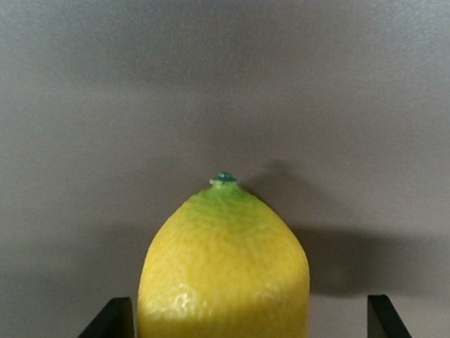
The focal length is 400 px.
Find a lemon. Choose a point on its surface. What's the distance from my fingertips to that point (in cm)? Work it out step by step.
Where the fingertips would meet: at (251, 301), depth: about 16.4 cm
Lemon: at (223, 294), depth: about 11.3 cm
Ahead = object depth - fingertip depth = 11.3 - 16.4 = -5.1 cm
Right of the fingertips: about -0.4 cm
Down from the fingertips: about -2.0 cm
Distance = sqrt(ahead^2 + right^2 + down^2) = sqrt((-5.1)^2 + (-0.4)^2 + (-2.0)^2) = 5.5 cm
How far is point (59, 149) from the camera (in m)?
0.159
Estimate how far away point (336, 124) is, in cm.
14.3
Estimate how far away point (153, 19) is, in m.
0.137
